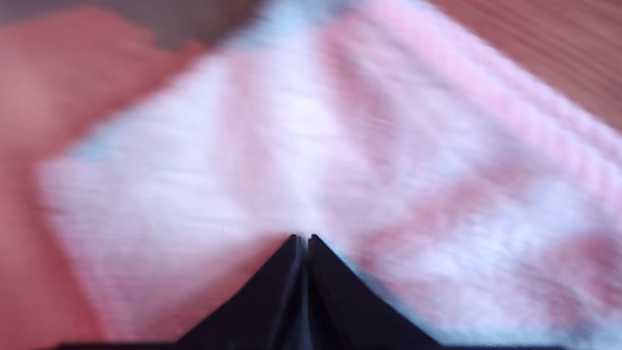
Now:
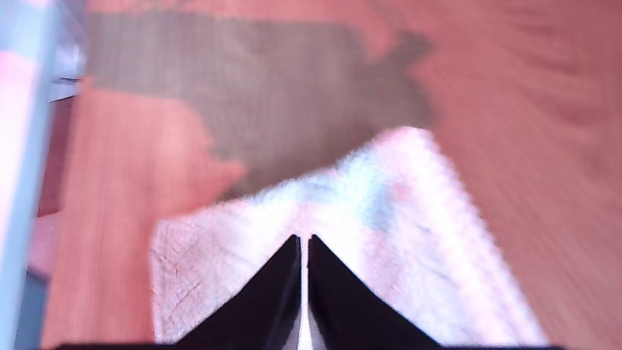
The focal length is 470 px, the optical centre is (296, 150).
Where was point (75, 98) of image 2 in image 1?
out of view
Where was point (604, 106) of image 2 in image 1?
out of view
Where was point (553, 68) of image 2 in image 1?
out of view
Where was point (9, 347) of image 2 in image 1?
out of view
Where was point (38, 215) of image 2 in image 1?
out of view
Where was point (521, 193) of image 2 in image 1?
out of view
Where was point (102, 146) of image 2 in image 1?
out of view
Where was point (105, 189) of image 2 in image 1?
out of view
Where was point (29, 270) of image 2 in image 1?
out of view
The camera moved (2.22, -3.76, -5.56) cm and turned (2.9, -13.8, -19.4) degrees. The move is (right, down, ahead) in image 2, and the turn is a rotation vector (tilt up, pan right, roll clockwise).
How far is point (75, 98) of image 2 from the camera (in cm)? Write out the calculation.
Same point in image 1: out of view, so can't triangulate
Estimated depth ≈ 31.3 cm
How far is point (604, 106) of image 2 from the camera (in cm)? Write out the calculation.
Same point in image 1: out of view, so can't triangulate
Estimated depth ≈ 22.6 cm
